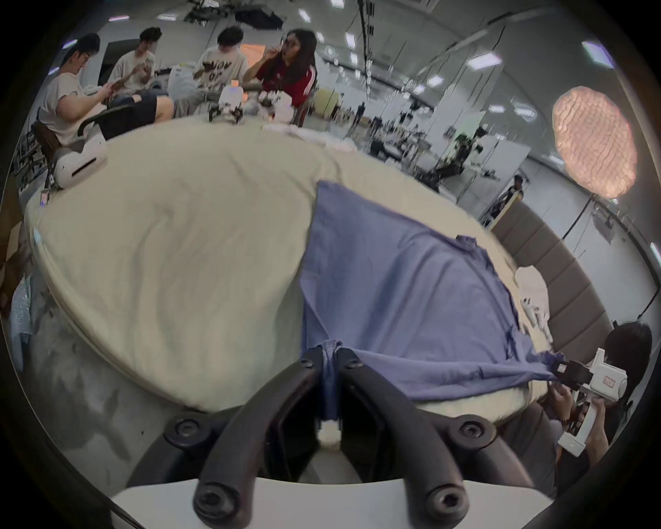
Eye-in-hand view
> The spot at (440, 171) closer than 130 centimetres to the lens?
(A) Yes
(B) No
(B)
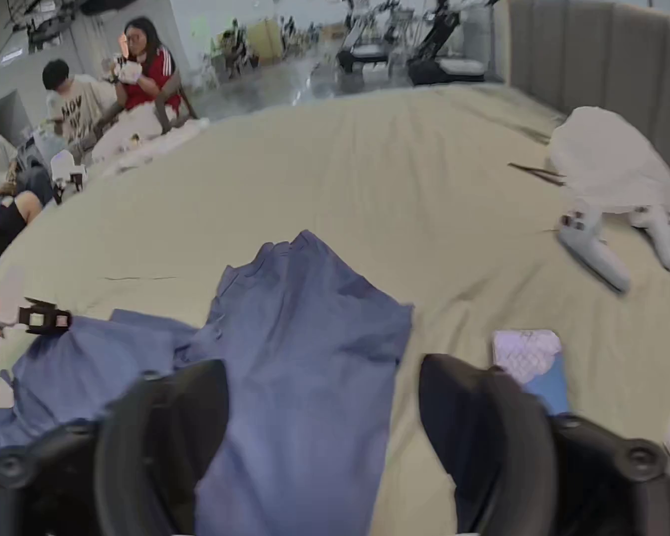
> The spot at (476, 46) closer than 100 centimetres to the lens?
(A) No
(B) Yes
(A)
